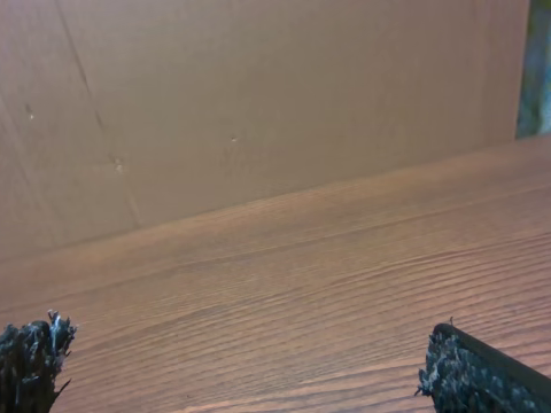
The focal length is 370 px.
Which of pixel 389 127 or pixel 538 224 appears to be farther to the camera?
pixel 389 127

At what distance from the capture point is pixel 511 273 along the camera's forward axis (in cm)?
36.9

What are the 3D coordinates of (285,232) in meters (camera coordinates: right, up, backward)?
(0.013, -0.036, -0.525)

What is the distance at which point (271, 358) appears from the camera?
12.85 inches

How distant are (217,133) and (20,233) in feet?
1.25

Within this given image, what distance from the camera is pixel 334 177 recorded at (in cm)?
64.7

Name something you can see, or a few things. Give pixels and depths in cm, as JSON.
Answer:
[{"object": "brown wall", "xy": [227, 103], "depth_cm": 57.4}]

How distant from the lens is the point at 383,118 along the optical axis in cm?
61.9

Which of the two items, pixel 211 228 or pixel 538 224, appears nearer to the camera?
pixel 538 224

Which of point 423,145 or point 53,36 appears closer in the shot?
point 53,36

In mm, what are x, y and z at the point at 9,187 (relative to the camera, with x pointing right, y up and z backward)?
(-434, 31, -573)

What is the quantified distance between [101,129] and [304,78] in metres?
0.33

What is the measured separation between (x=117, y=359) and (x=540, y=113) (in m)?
0.74

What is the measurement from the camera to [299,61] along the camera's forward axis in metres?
0.56

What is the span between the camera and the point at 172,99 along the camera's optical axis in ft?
1.83

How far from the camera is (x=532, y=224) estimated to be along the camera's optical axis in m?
0.43

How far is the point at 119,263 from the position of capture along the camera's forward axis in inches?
20.81

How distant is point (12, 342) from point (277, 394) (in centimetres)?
25.7
